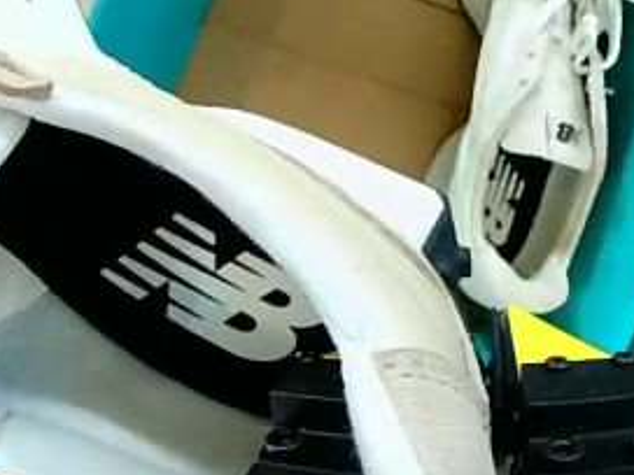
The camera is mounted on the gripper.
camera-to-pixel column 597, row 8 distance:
216 millimeters
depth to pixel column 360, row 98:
323 millimeters
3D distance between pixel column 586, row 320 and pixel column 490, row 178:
106 millimeters
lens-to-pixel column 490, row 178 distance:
288 millimeters
